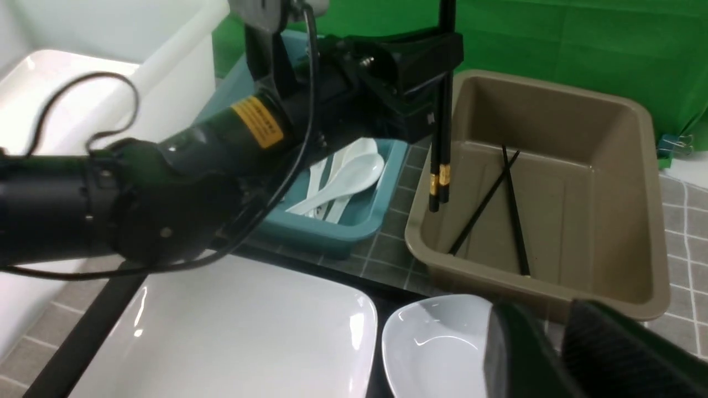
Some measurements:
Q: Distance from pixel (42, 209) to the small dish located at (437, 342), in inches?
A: 13.5 in
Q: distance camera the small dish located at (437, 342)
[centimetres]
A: 47.7 cm
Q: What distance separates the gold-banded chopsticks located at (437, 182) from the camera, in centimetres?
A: 41.8 cm
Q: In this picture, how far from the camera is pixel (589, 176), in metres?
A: 0.639 m
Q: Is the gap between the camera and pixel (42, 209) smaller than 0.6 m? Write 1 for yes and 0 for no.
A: 1
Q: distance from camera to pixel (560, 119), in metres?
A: 0.614 m
